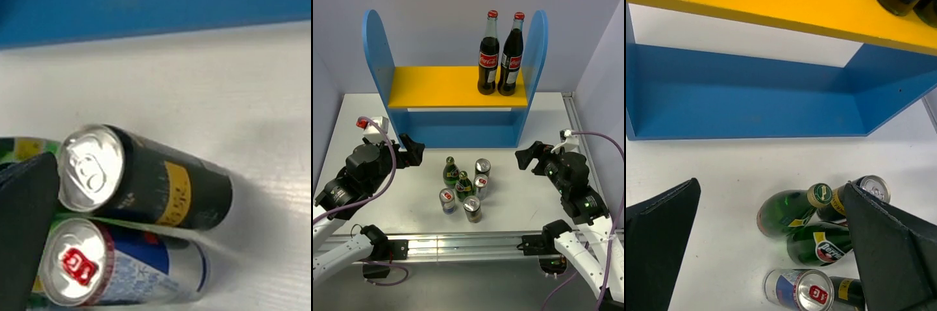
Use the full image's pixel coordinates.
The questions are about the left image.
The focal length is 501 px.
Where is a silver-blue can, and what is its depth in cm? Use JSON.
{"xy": [124, 267], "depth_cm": 30.4}
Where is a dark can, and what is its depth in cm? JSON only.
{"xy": [156, 184], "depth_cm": 31.3}
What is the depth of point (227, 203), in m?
0.399
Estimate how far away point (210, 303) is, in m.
0.389
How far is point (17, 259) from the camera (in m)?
0.120
